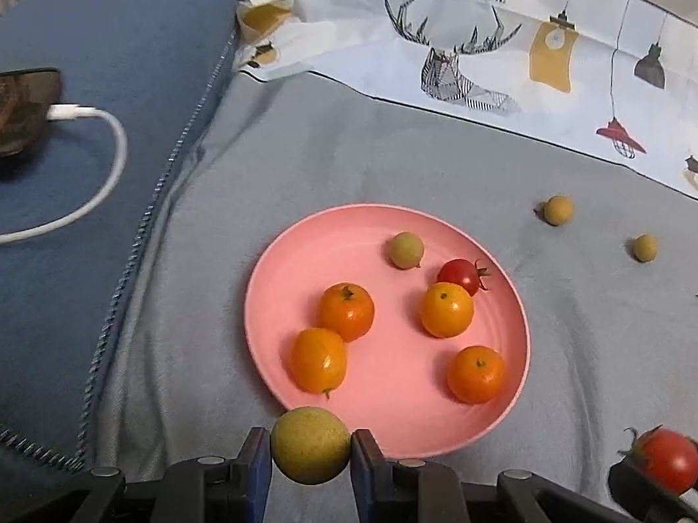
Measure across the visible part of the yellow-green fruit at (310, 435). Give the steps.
Real size ≈ 2.3 cm
Edges: (310, 406), (310, 484)
Size in the image = 484 − 406 = 78 px
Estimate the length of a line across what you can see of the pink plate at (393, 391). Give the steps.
Real size ≈ 19.8 cm
Edges: (257, 264), (521, 388)
Size in the image = √((521 − 257)² + (388 − 264)²) = 292 px
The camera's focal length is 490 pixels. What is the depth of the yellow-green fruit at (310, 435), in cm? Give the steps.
Depth = focal length × real size / size in the image = 490 × 2.3 / 78 = 14.4 cm
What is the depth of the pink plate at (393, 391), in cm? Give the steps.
Depth = focal length × real size / size in the image = 490 × 19.8 / 292 = 33.2 cm
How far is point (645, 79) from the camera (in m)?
0.520
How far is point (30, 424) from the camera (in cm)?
19.7
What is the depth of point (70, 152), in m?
0.224
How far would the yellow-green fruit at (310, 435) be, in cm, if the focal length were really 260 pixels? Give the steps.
Depth = focal length × real size / size in the image = 260 × 2.3 / 78 = 7.7 cm
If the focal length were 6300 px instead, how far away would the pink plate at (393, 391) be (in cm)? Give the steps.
Depth = focal length × real size / size in the image = 6300 × 19.8 / 292 = 427.2 cm
